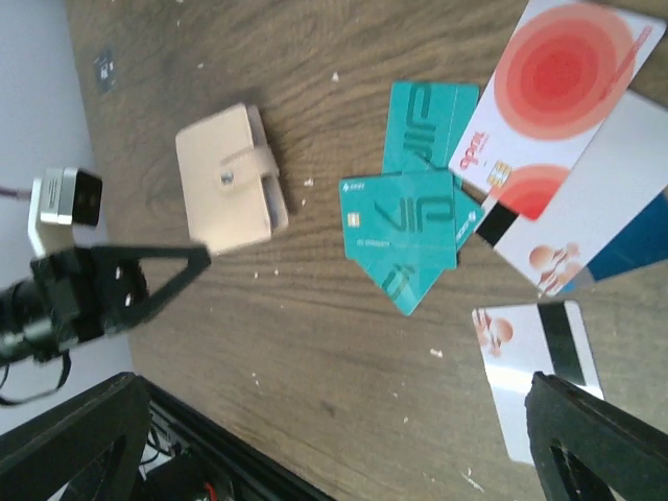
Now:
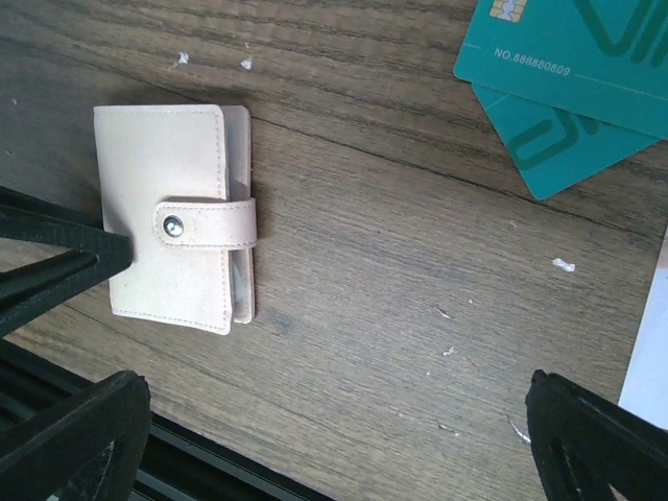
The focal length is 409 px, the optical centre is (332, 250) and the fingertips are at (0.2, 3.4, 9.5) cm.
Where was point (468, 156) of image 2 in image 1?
[369, 297]
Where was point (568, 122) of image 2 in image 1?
[401, 269]
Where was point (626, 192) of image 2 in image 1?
[445, 302]
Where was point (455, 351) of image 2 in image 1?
[408, 418]
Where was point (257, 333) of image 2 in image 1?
[321, 416]
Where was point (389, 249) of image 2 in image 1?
[357, 357]
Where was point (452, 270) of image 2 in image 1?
[388, 365]
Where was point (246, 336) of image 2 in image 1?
[318, 419]
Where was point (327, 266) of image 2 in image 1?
[336, 372]
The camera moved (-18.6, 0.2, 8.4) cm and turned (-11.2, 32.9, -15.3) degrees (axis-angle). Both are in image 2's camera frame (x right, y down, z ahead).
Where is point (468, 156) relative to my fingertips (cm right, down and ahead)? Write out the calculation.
Match in image 1: (369, 297)
Lens distortion: small
Without the rotation = (369, 297) rotated by (11.2, -32.9, 15.3) degrees = (115, 190)
Parallax in x = 115 − 468 = -353 px
Pixels from centre = 115 − 332 = -217 px
Depth = (focal length × move right − pixels from centre × move ahead) / parallax = (409 × (-18.6) − (-217) × 8.4) / (-353) = (-7607.4 − (-1822.8)) / (-353) = -5784.6 / (-353) = 16.4 cm
Right of the camera = (x − centre x) × depth / focal length = (468 − 332) × 16.4 / 409 = 5.5 cm
Down from the camera = (y − centre y) × depth / focal length = (156 − 250) × 16.4 / 409 = -3.8 cm
Offset = (right, down, depth) − fingertips = (5.5, -3.8, 16.4) − (0.2, 3.4, 9.5) = (5.3, -7.2, 6.9) cm
Between the fingers? no
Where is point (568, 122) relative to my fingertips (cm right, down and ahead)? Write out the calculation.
Match in image 1: (401, 269)
Lens distortion: small
Without the rotation = (401, 269) rotated by (11.2, -32.9, 15.3) degrees = (161, 171)
Parallax in x = 161 − 568 = -407 px
Pixels from centre = 161 − 332 = -171 px
Depth = (focal length × move right − pixels from centre × move ahead) / parallax = (409 × (-18.6) − (-171) × 8.4) / (-407) = (-7607.4 − (-1436.4)) / (-407) = -6171 / (-407) = 15.2 cm
Right of the camera = (x − centre x) × depth / focal length = (568 − 332) × 15.2 / 409 = 8.8 cm
Down from the camera = (y − centre y) × depth / focal length = (122 − 250) × 15.2 / 409 = -4.8 cm
Offset = (right, down, depth) − fingertips = (8.8, -4.8, 15.2) − (0.2, 3.4, 9.5) = (8.6, -8.2, 5.7) cm
Between the fingers? no
